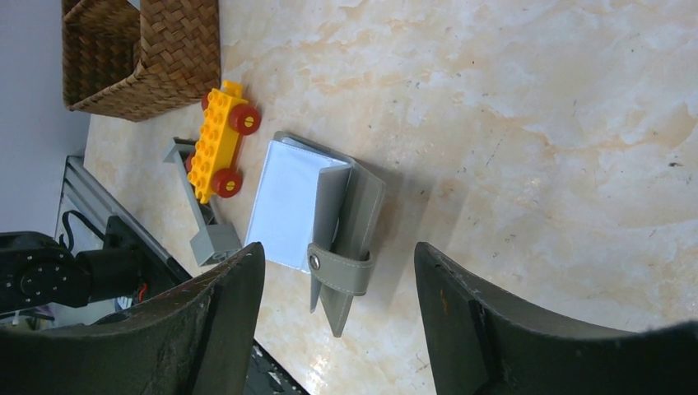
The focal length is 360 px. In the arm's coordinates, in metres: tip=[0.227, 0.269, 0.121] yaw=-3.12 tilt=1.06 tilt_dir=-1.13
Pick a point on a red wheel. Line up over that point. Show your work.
Red wheel: at (243, 117)
Spot straight below the gripper: (436, 238)
Offset right in the picture ≈ -0.169 m
Offset up in the picture ≈ 0.103 m
Picture right, in the arm's axes = (cos(yaw), sin(yaw)) = (cos(-3.12), sin(-3.12)) = (-1.000, -0.022)
Picture up, in the arm's axes = (-sin(yaw), cos(yaw)) = (0.022, -1.000)
Move = offset right × picture right + offset up × picture up = -0.169 × (-1.000, -0.022) + 0.103 × (0.022, -1.000) = (0.171, -0.099) m
Goal = tip + move = (0.227, 0.269) + (0.171, -0.099) = (0.398, 0.170) m
Distance to move = √(0.171² + (-0.099)²) = 0.198 m
Lined up before moving (within 0.02 m)? 0.198 ≥ 0.02, so no
